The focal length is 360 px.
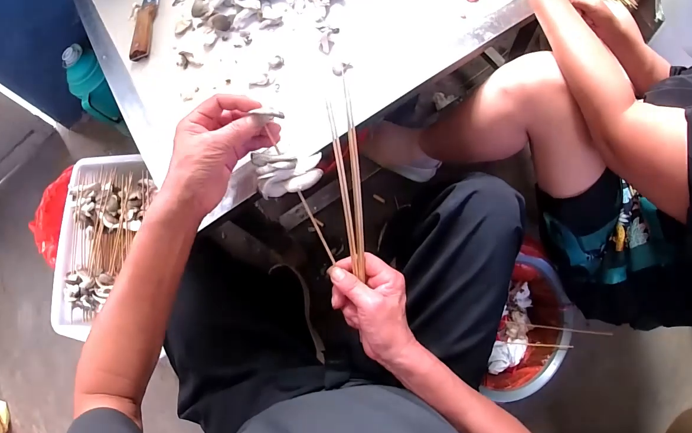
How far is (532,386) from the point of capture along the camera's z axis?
55.5 centimetres

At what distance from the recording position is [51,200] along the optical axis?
666mm

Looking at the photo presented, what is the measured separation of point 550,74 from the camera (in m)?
0.374

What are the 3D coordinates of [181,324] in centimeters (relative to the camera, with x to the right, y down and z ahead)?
(-20.4, 13.9, 41.2)

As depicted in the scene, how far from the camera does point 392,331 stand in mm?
364

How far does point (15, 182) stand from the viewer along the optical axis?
908 mm

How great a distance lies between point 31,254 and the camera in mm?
859

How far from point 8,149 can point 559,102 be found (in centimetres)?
152.9

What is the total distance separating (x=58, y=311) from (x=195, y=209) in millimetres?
471

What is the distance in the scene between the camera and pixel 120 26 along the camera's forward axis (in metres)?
0.471

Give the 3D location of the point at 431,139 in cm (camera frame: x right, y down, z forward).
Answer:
(15.3, -13.3, 61.8)

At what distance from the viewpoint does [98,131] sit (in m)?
0.969

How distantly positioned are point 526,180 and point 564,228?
1.193ft

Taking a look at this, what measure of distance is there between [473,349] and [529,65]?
1.181 ft

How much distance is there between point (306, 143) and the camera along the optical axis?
1.303 ft

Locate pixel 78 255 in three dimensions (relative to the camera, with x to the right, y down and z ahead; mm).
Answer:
(-491, 74, 536)

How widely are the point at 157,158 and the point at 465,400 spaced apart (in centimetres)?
46.5
